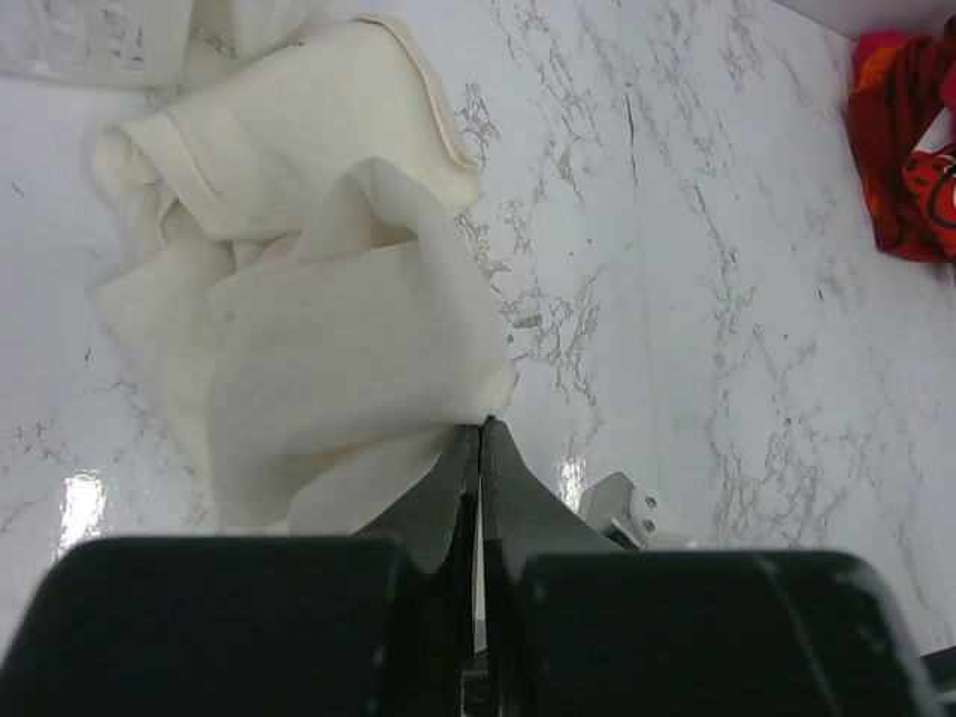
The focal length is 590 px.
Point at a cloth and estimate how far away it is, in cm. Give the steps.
Position in the image: (891, 112)
Edges: (894, 255), (903, 47)
Apparent size = sqrt((903 - 894)^2 + (255 - 47)^2) = 208 px
Physical size: about 22.6 cm
Depth = focal length * physical size / apparent size = 590 * 22.6 / 208 = 64.1 cm
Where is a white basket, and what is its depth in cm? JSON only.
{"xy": [121, 44], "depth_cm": 28.5}
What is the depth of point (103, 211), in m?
0.314
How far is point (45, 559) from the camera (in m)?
0.277
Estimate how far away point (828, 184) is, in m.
0.634
